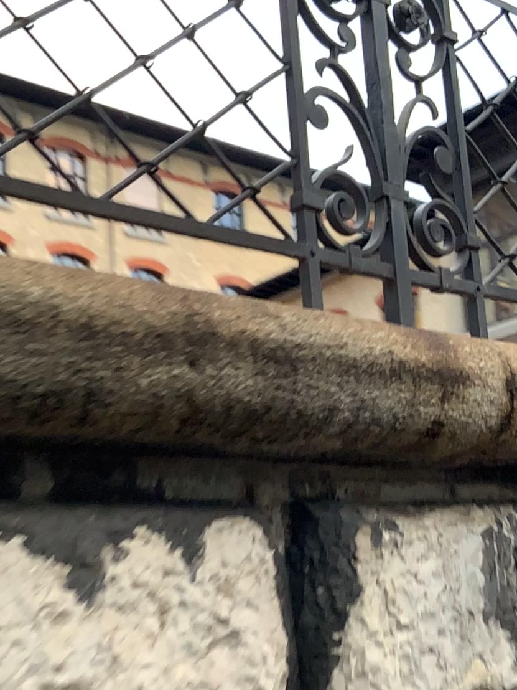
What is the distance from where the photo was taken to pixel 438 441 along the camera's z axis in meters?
1.47

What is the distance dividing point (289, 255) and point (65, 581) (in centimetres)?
69

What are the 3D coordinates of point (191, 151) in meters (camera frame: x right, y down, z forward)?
(-0.10, -0.29, 1.53)

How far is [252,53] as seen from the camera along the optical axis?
166 cm

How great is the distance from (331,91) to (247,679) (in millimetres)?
1017

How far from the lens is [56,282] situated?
3.54ft

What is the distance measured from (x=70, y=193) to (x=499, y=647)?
93 centimetres

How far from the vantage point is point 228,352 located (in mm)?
1196

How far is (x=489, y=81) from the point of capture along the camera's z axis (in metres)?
2.07

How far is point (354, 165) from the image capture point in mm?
1771

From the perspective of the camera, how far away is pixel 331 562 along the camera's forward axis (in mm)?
1403

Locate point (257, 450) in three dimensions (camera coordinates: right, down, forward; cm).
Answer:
(0, 14, 133)

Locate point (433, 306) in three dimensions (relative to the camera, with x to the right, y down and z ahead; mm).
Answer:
(315, -69, 1795)

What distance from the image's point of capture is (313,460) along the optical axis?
4.68ft

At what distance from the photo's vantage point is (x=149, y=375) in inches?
44.4
